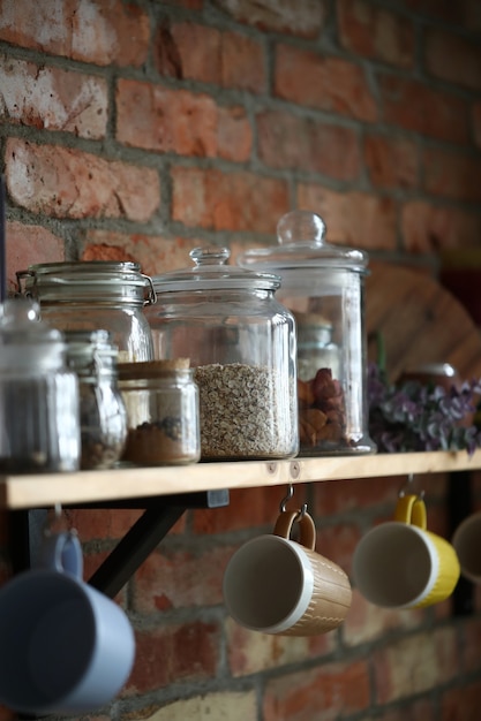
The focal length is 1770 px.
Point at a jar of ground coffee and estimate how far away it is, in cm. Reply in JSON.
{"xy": [160, 412], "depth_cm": 151.1}
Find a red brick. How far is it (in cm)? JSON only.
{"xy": [79, 183], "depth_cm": 176.6}
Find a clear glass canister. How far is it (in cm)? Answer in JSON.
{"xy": [323, 331], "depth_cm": 178.2}
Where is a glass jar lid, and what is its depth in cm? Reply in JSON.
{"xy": [88, 282], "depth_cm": 156.4}
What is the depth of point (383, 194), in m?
2.185
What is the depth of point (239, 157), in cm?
196.6
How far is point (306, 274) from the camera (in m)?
1.799
